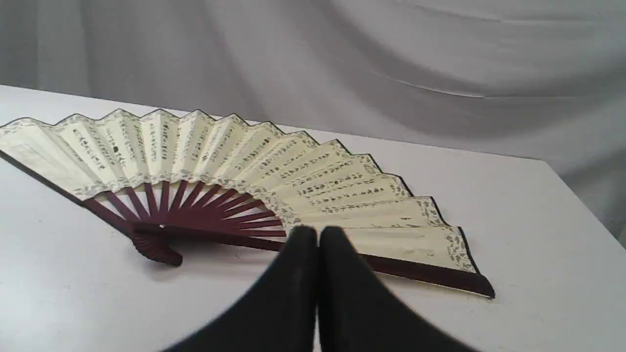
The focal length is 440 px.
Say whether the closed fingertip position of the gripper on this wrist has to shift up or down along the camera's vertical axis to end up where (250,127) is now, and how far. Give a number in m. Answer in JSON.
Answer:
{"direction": "up", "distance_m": 0.062}

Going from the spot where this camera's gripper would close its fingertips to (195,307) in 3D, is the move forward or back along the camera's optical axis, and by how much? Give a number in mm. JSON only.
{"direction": "forward", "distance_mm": 235}

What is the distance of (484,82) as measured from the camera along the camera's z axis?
1.400 m

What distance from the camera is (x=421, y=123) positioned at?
4.834 feet

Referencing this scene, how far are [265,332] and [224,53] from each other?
137.3cm

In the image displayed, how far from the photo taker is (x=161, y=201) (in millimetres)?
462

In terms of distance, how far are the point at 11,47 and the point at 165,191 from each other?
4.000 ft

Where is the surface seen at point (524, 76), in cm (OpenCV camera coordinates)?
(65.2, -23.0, 138.5)

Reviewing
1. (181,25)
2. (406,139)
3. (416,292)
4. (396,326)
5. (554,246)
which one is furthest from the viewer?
(406,139)

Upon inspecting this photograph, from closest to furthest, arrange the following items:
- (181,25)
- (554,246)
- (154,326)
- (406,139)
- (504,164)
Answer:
(154,326) < (554,246) < (504,164) < (181,25) < (406,139)

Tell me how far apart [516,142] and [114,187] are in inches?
53.19

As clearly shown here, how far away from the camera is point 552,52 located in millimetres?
1349

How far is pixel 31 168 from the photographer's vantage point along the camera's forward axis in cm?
49.4

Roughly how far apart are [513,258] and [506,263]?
1.3 cm

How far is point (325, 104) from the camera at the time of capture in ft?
4.750

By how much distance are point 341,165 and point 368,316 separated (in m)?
0.503

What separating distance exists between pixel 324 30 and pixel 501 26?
52.8 centimetres

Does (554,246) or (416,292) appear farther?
(554,246)

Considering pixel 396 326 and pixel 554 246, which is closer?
pixel 396 326

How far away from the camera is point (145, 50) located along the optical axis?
136.4 cm

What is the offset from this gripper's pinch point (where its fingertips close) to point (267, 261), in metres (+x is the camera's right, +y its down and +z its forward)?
(-0.045, 0.075, 0.290)

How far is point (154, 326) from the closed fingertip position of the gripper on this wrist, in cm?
26.8

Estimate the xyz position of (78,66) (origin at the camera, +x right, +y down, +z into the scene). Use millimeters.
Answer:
(-742, -261, 1387)

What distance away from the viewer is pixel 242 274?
0.393m

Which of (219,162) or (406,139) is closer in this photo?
(219,162)

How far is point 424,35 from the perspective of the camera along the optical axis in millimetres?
1343

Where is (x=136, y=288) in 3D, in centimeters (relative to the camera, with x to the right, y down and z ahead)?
(-14.7, 11.4, 36.4)
